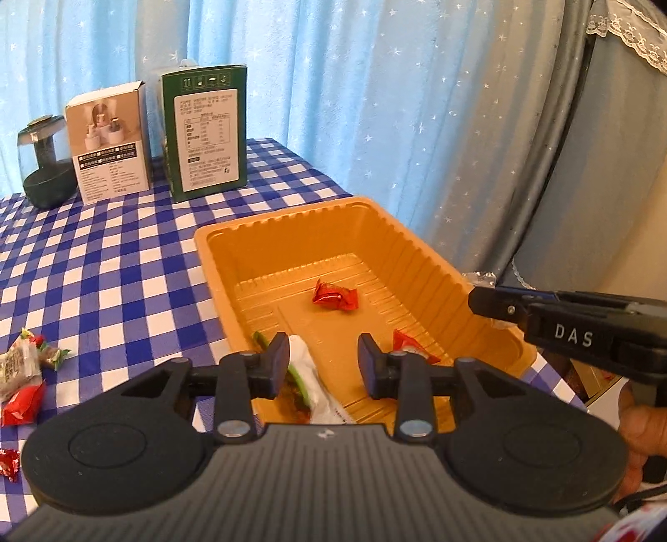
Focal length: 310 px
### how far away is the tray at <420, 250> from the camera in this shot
Approximately 31.3 cm

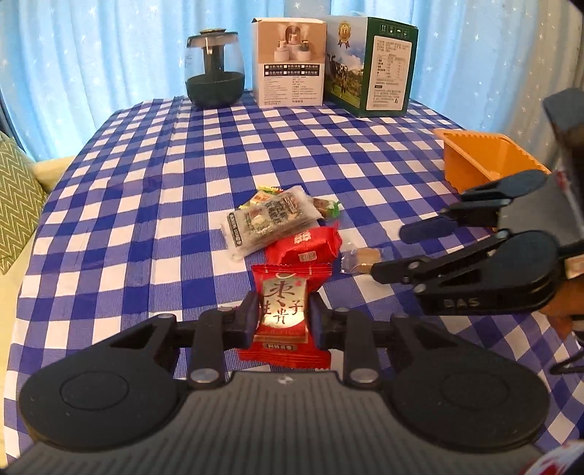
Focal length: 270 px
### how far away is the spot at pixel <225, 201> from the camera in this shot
Approximately 29.3 cm

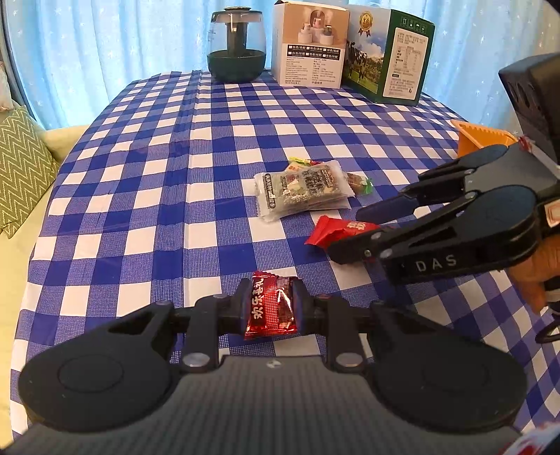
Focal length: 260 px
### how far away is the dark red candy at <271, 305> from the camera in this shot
Approximately 14.1 cm

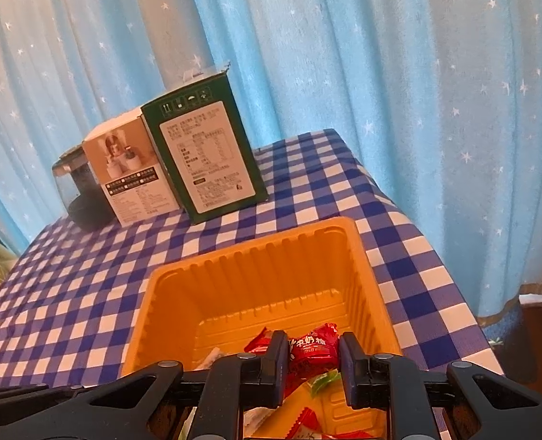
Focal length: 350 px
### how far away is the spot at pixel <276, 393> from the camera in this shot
Approximately 8.8 cm

